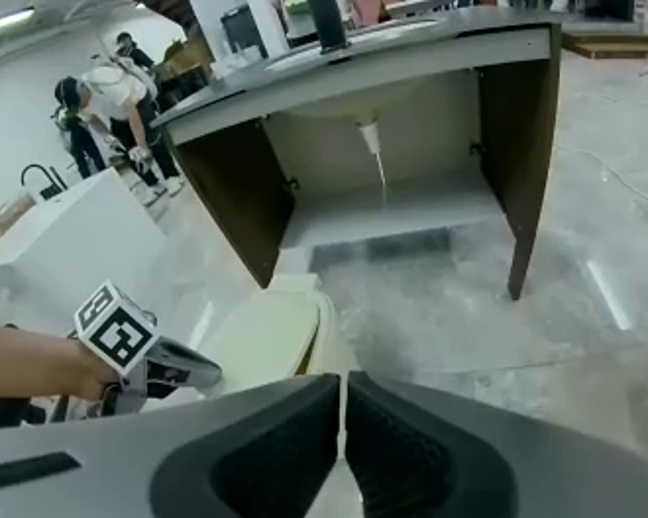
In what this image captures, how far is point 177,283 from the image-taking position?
1496 millimetres

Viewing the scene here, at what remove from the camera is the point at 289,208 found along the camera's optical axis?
1.13 meters

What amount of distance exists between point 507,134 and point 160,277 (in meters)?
1.75

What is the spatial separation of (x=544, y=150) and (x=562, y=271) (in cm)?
53.7

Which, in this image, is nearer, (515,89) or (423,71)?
(423,71)

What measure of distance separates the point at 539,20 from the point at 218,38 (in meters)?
4.33

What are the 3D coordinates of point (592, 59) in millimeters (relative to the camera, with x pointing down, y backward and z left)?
(-1951, -1881, -2657)

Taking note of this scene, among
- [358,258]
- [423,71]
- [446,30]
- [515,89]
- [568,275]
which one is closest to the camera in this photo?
[446,30]

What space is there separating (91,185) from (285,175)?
1.18 metres

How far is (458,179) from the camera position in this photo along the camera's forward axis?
37.04 inches

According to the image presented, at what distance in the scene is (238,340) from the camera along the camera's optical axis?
1.754 feet

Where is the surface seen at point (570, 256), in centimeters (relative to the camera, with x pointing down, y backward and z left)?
(0.7, -81.1, -82.4)

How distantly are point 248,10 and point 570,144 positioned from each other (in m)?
3.80

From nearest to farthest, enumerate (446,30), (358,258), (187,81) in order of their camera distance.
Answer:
(446,30)
(358,258)
(187,81)

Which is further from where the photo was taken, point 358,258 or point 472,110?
point 358,258

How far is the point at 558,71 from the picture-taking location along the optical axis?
35.3 cm

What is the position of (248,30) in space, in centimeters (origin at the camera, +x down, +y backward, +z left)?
(-283.6, -308.3, 101.3)

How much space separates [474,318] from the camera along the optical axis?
82.1cm

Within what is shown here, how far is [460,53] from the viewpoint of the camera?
1.235 feet

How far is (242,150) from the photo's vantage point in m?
0.84

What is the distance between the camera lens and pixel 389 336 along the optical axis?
2.916 feet

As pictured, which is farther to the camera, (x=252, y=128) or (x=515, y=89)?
(x=252, y=128)

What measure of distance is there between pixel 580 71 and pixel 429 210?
256.6 cm
